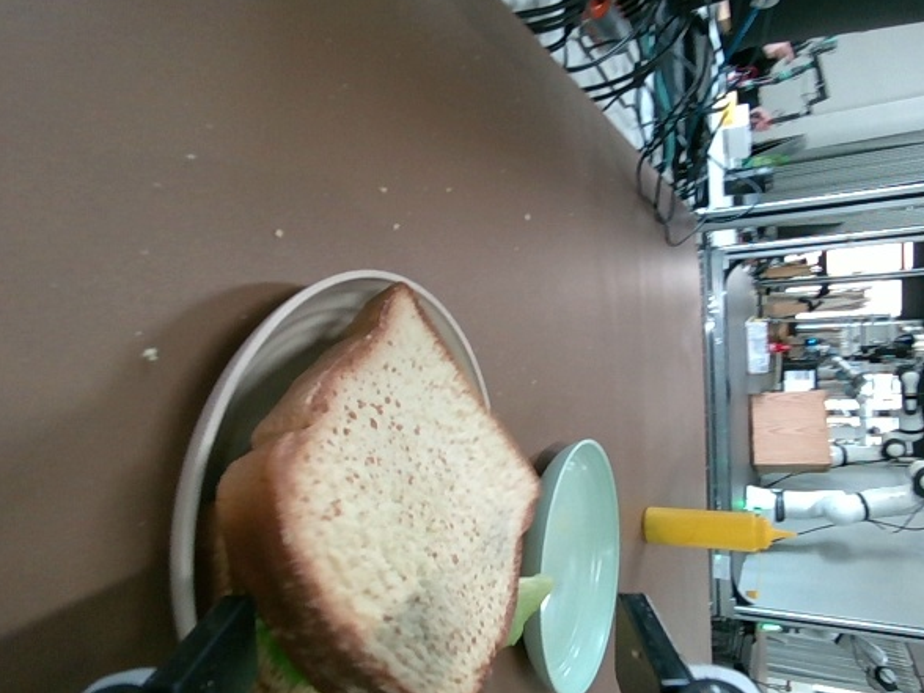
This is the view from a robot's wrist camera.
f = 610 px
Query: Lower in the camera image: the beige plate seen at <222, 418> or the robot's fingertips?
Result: In the camera image, the robot's fingertips appear lower than the beige plate seen at <222, 418>.
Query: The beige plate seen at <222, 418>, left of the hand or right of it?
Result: Confirmed: left.
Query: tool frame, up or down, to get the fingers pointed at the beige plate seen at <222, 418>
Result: Go up.
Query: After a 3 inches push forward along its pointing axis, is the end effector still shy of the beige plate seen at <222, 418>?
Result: no
